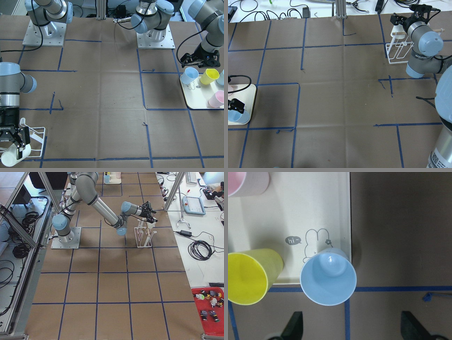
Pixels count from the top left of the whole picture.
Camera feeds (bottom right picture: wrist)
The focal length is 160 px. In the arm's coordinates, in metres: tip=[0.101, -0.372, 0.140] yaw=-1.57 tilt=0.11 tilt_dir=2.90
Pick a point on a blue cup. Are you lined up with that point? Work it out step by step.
Blue cup: at (328, 277)
Spot straight below the gripper: (351, 287)
Gap right in the image ~ -0.039 m
Gap up in the image ~ -0.009 m (measured parallel to the ground, though from here the point appears above the landing spot)
Image right, in the arm's axes = (cos(yaw), sin(yaw)) = (cos(-1.57), sin(-1.57)) = (0.001, -1.000)
Image up, in the arm's axes = (-sin(yaw), cos(yaw)) = (1.000, 0.001)
Move = gap right * image right + gap up * image up = -0.039 * (0.001, -1.000) + (-0.009) * (1.000, 0.001) = (-0.009, 0.039) m
Goal = tip + move = (0.101, -0.372) + (-0.009, 0.039) = (0.092, -0.333) m
Distance to move = sqrt((-0.009)**2 + 0.039**2) = 0.040 m
Lined up (within 0.02 m)? 0.040 >= 0.02, so no
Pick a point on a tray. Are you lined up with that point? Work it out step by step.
Tray: at (315, 207)
Spot straight below the gripper: (351, 287)
Gap right in the image ~ -0.057 m
Gap up in the image ~ 0.114 m
Image right, in the arm's axes = (cos(yaw), sin(yaw)) = (cos(-1.57), sin(-1.57)) = (0.001, -1.000)
Image up, in the arm's axes = (-sin(yaw), cos(yaw)) = (1.000, 0.001)
Move = gap right * image right + gap up * image up = -0.057 * (0.001, -1.000) + 0.114 * (1.000, 0.001) = (0.114, 0.057) m
Goal = tip + move = (0.101, -0.372) + (0.114, 0.057) = (0.215, -0.315) m
Distance to move = sqrt(0.114**2 + 0.057**2) = 0.127 m
Lined up (within 0.02 m)? 0.127 >= 0.02, so no
